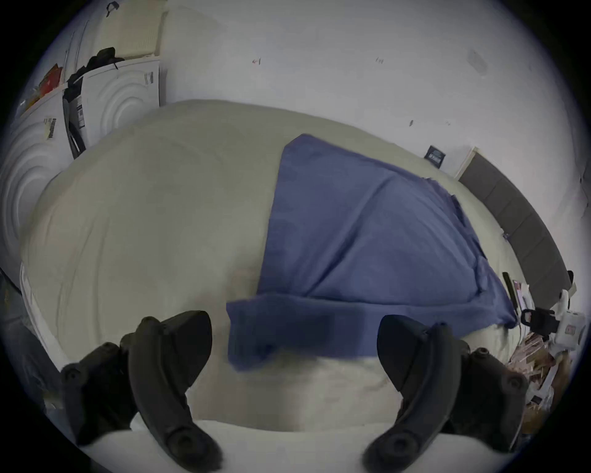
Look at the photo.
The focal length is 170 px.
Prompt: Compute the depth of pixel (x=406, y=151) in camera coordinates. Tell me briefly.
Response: The scene depth at pixel (x=406, y=151) is 826 mm.

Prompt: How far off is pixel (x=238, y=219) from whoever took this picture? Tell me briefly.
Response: The scene depth at pixel (x=238, y=219) is 194 mm.

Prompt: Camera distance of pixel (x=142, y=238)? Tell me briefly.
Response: The scene depth at pixel (x=142, y=238) is 146 mm.

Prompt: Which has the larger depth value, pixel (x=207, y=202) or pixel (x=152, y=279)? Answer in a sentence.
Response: From the camera's viewpoint, the farther of pixel (x=207, y=202) and pixel (x=152, y=279) is pixel (x=207, y=202).

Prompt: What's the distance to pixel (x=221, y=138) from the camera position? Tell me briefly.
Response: The range from the camera to pixel (x=221, y=138) is 335 mm.

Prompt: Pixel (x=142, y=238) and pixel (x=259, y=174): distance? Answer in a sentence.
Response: The direct distance between pixel (x=142, y=238) and pixel (x=259, y=174) works out to 189 mm.

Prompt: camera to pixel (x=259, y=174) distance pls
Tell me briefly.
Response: Along the camera's viewing axis, pixel (x=259, y=174) is 260 mm out.

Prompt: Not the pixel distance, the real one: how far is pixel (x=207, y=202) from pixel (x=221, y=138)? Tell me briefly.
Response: From pixel (x=207, y=202) to pixel (x=221, y=138) it is 234 mm.

